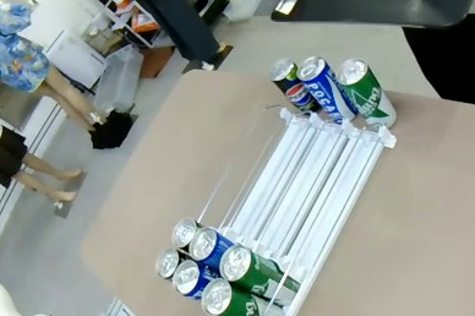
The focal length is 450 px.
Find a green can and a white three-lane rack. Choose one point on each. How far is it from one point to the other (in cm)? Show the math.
Green can: pixel (356, 79), depth ≈ 63.4 cm
White three-lane rack: pixel (302, 164), depth ≈ 78.3 cm
Offset across the image ≈ 13.7 cm
Depth offset = 78.3 - 63.4 = 14.9 cm
Straight-line distance = sqrt(offset across the image^2 + depth offset^2) = sqrt(13.7^2 + 14.9^2) = 20.2 cm
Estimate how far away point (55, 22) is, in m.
3.342
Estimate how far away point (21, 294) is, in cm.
294.0
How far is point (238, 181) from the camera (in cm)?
86.6
